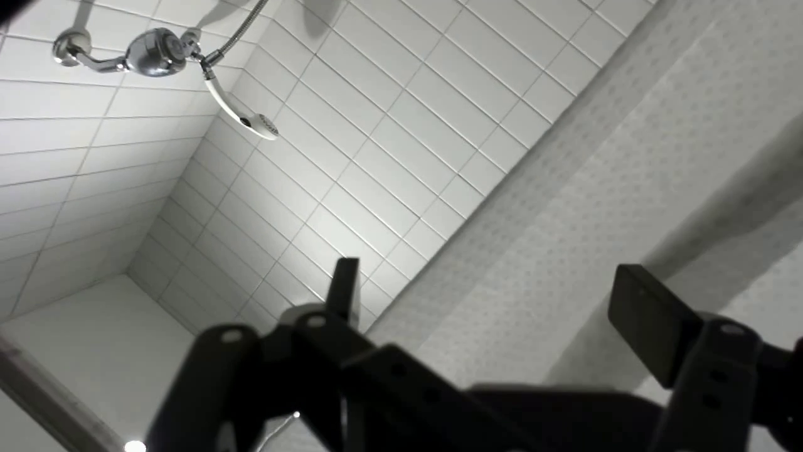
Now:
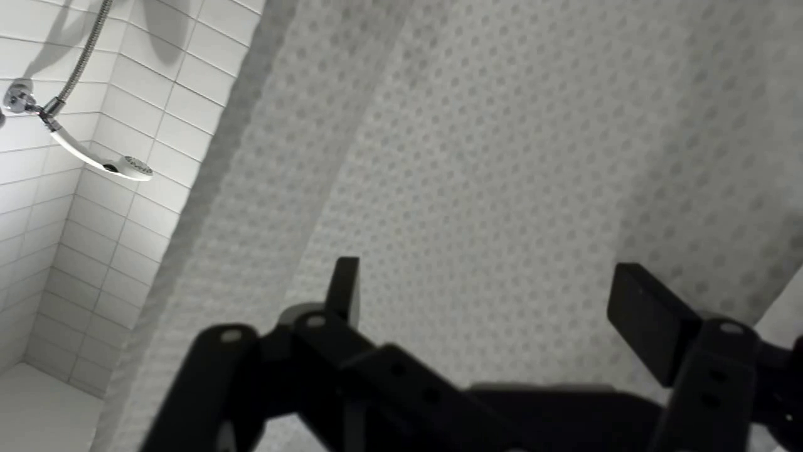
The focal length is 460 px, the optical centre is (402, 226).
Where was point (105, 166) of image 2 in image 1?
[241, 119]
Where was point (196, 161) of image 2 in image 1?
[315, 130]
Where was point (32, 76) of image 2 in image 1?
[202, 28]
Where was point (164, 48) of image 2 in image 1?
[313, 22]
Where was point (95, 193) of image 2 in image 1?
[220, 140]
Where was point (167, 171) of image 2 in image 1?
[288, 135]
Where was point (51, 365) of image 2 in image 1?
[147, 283]
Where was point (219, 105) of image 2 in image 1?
[349, 83]
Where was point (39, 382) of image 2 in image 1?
[135, 295]
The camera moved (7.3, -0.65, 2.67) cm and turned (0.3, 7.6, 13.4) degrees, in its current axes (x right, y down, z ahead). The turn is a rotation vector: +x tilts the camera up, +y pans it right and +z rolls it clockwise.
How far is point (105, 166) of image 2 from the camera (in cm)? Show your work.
Match in image 1: (241, 119)
Lens distortion: small
Corrected for the turn = (241, 119) rotated by (-0.3, -7.6, -13.4) degrees = (147, 165)
Shift in x = 147 − 105 = 42 px
Pixels from centre = 147 − 402 = -255 px
Depth = (focal length × move right − pixels from centre × move ahead) / shift = (460 × 7.3 − (-255) × 2.67) / 42 = (3358 − (-680.85)) / 42 = 4038.85 / 42 = 96.2 cm
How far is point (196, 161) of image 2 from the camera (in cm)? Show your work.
Match in image 1: (315, 130)
Lens distortion: small
Corrected for the turn = (315, 130) rotated by (-0.3, -7.6, -13.4) degrees = (230, 160)
Shift in x = 230 − 196 = 34 px
Pixels from centre = 230 − 402 = -172 px
Depth = (focal length × move right − pixels from centre × move ahead) / shift = (460 × 7.3 − (-172) × 2.67) / 34 = (3358 − (-459.24)) / 34 = 3817.24 / 34 = 112.3 cm
